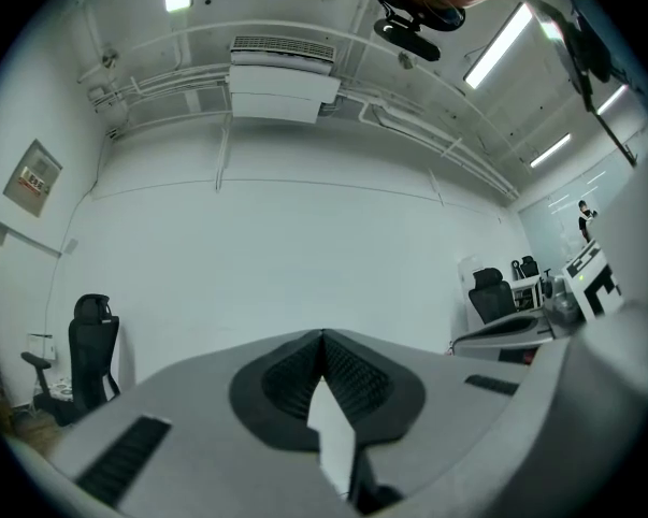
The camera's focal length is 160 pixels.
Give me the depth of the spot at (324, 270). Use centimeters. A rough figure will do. about 111 cm
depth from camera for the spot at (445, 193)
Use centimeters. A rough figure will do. about 184 cm
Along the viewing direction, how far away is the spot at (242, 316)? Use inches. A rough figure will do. about 35 in
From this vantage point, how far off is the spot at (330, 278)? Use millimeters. about 1109 mm
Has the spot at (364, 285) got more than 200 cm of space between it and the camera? no
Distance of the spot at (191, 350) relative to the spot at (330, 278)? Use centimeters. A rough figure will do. about 102 cm
